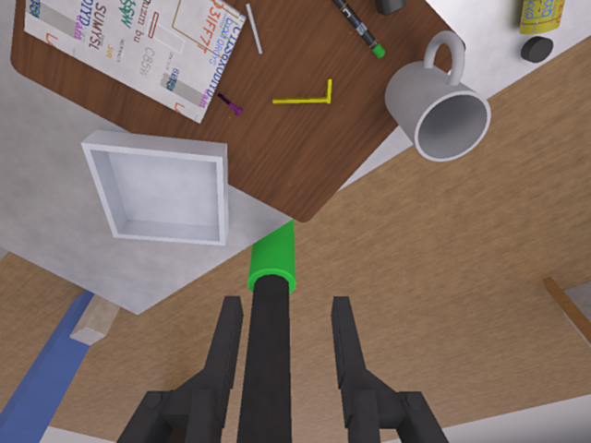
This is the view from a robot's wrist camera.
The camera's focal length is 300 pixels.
Now find how far the spot at pixel 325,349 is from the bolt at 230,104.
Answer:
237.6cm
Say whether the bolt at 230,104 is located less than 20cm from the camera that shot this. True or false?
Answer:
false
How far into the scene is the tray at 161,186, counting from the camera?
Answer:
43.6cm
Measured from the camera, is the cap at 536,49 farther than the spot at pixel 101,287? True or false?
Answer:
false
